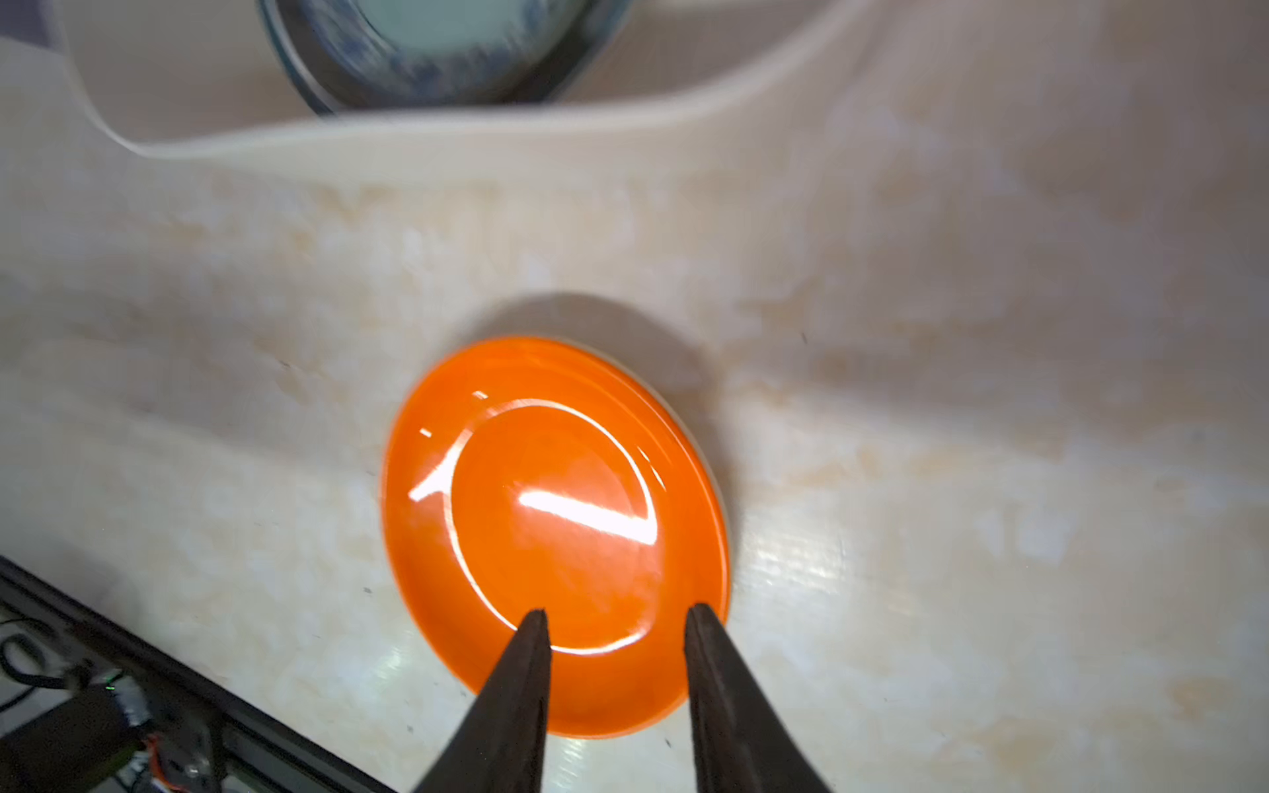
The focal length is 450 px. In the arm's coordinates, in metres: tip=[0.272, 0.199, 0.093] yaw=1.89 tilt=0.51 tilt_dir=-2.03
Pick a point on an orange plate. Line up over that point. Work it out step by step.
Orange plate: at (556, 536)
Spot straight below the gripper: (687, 507)
Gap right in the picture ≈ -0.059 m
Gap up in the picture ≈ -0.025 m
Picture right, in the arm's axes = (cos(yaw), sin(yaw)) = (cos(1.89), sin(1.89)) = (-0.314, 0.949)
Picture up, in the arm's axes = (-sin(yaw), cos(yaw)) = (-0.949, -0.314)
Move = gap right · picture right + gap up · picture up = -0.059 · (-0.314, 0.949) + (-0.025) · (-0.949, -0.314) = (0.042, -0.048) m
Goal = tip + move = (0.272, 0.199) + (0.042, -0.048) = (0.314, 0.151) m
Length of the move = √(0.042² + (-0.048)²) = 0.064 m
Lined up before moving (within 0.02 m)? 0.064 ≥ 0.02, so no
